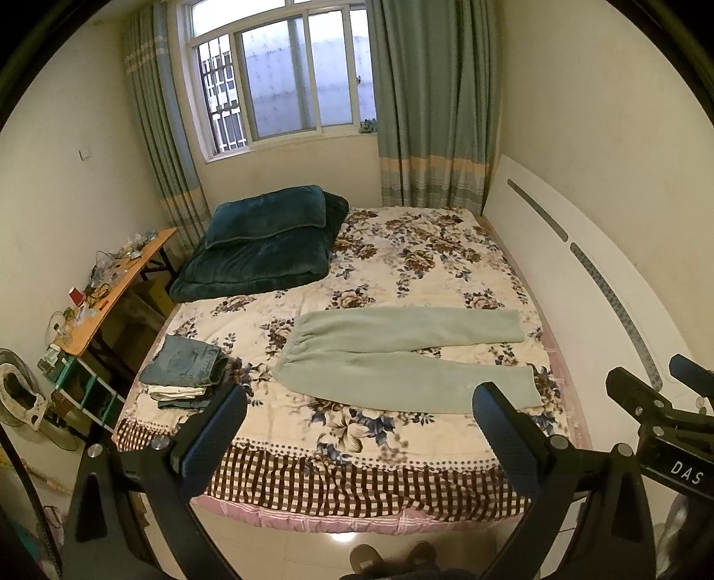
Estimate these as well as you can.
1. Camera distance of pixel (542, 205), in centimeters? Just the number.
104.5
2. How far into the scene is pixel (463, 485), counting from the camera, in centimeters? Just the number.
60.0
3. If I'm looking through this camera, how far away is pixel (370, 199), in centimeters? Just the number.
197.0
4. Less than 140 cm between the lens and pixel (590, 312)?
yes
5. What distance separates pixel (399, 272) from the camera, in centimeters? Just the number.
126.8
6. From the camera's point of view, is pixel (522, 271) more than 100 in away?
no
